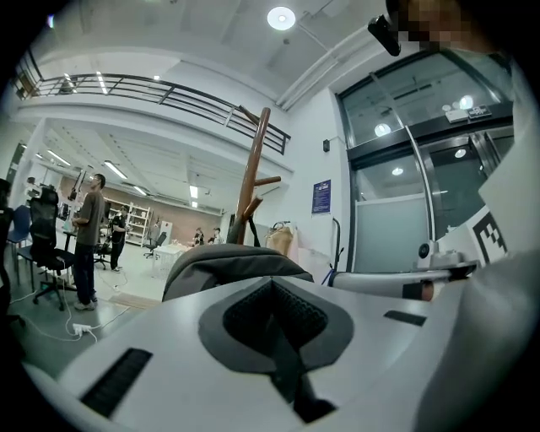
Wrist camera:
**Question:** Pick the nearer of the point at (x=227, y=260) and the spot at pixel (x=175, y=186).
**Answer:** The point at (x=227, y=260).

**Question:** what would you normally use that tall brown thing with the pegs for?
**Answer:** it's normally used for hanging up coats, hats or bags.

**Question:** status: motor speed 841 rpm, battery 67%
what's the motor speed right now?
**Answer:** the motor speed is 841 rpm.

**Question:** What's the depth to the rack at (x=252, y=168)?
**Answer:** Approx. 0.34 metres.

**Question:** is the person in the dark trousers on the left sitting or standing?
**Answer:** standing up

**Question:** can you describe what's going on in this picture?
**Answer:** it's a fisheye view of a big, bright indoor workspace with white walls and a railed balcony above. a few people are around on the left among desks and chairs, and there's a brown wooden stand with pegs near the middle. tall glass panels line the right side, and a pale grey surface with a dark fitting fills the foreground.

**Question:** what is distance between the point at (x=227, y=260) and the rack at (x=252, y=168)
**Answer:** Approx. 0.25 metres.

